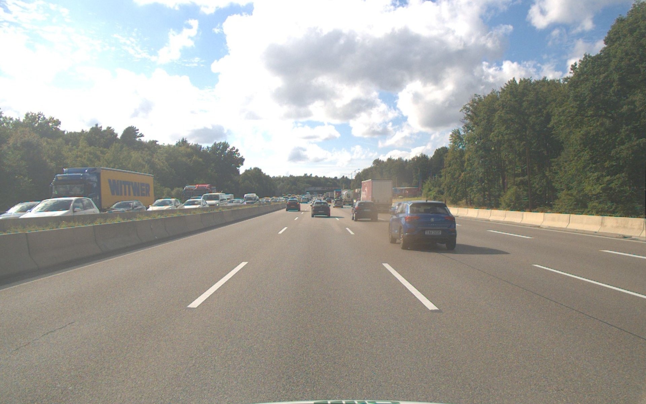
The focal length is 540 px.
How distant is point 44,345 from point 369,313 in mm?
3954

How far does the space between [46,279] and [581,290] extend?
9.89 metres

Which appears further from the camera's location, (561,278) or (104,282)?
(561,278)

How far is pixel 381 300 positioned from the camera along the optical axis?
28.0 ft

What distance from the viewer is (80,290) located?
30.6ft

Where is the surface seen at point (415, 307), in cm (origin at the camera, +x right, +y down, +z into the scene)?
(127, 151, 791)

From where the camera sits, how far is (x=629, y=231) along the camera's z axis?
24.7 m

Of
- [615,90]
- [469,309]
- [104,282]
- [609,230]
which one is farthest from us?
[615,90]

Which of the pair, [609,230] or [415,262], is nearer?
[415,262]

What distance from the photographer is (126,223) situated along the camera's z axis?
58.1 feet

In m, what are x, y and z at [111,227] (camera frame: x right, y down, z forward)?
(-6.55, 0.83, 16.40)

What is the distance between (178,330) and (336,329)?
1.87 meters

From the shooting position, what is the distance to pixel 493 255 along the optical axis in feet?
51.5

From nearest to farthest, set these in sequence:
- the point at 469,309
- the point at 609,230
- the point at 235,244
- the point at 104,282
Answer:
the point at 469,309
the point at 104,282
the point at 235,244
the point at 609,230

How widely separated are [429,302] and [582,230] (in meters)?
22.7

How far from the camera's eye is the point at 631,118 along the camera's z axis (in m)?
53.5

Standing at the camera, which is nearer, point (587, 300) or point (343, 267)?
point (587, 300)

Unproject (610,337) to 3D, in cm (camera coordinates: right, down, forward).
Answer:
(319, 150, 615)

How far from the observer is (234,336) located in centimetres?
614

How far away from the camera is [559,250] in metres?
17.1

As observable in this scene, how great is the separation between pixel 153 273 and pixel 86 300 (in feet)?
9.75

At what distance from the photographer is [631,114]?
52716mm

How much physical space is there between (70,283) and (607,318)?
8986mm
